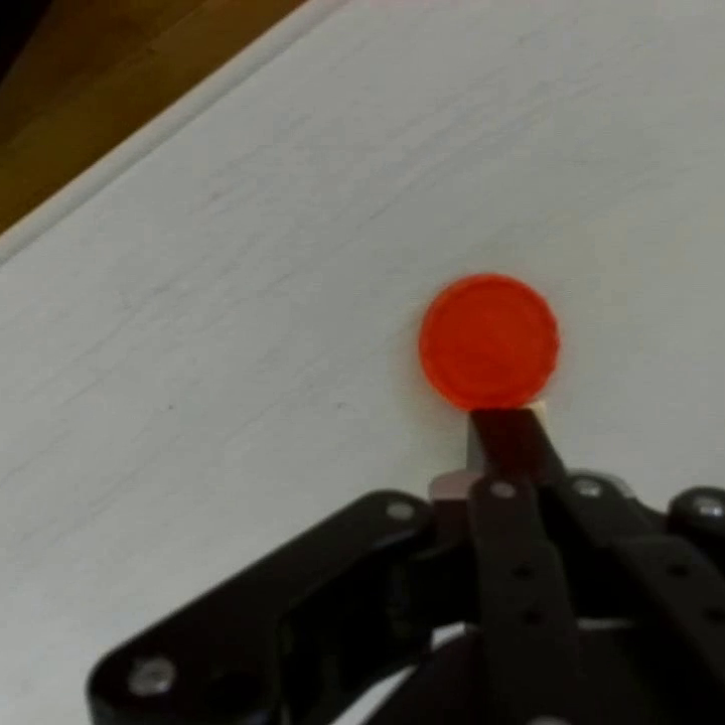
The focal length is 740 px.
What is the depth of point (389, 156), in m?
0.163
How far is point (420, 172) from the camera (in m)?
0.164
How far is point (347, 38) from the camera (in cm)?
15.7
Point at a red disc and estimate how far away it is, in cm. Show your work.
Position in the image: (487, 335)
Edge pixels: (419, 341), (558, 341)
Size in the image = 558 - 419 = 139 px
Real size ≈ 3.3 cm
Depth = focal length * real size / size in the image = 740 * 3.3 / 139 = 17.6 cm
